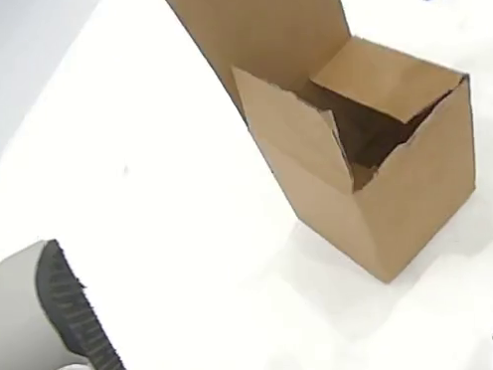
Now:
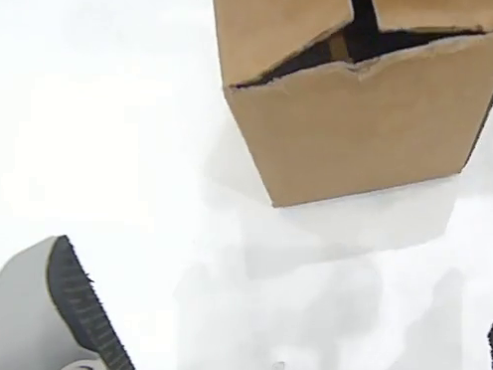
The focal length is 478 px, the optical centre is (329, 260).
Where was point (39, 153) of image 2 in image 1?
[167, 265]
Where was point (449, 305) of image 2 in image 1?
[476, 369]
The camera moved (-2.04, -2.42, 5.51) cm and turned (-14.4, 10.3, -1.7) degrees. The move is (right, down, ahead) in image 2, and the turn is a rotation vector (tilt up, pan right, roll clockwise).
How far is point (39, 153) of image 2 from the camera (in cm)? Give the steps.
Match in image 1: (167, 265)
Lens distortion: too large to triangulate
Depth by eye ≈ 21.6 cm
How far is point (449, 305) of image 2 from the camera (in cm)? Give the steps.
Match in image 1: (476, 369)
Lens distortion: small
Corrected for the turn = (476, 369) rotated by (14.4, -10.3, 1.7) degrees = (382, 248)
Parallax in x = 382 - 449 = -67 px
Pixels from centre = 382 - 329 = 53 px
Depth = (focal length · move right - pixels from centre · move ahead) / parallax = (478 · (-2.04) - 53 · 5.51) / (-67) = (-975.12 - 292.03) / (-67) = -1267.15 / (-67) = 18.9 cm
